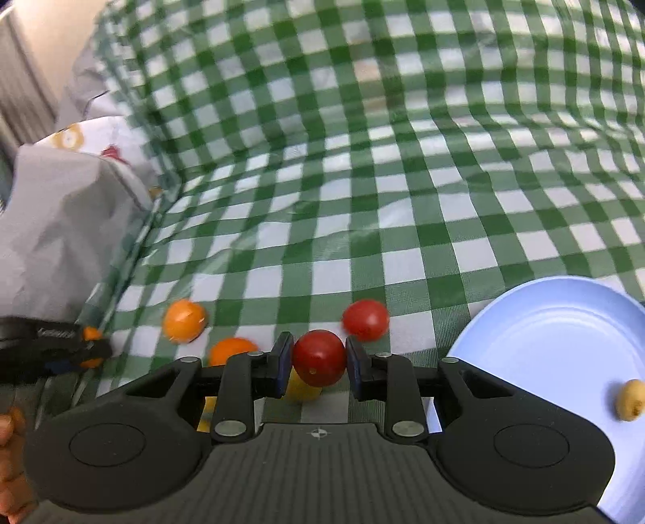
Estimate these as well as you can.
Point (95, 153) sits 35 cm from the camera.
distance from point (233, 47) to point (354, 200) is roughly 29 cm
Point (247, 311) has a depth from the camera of 26 cm.
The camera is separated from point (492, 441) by 5 cm.
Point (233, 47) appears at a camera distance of 33 cm.
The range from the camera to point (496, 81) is 32 cm.
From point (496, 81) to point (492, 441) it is 47 cm.
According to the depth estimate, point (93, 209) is 31 cm from the camera.
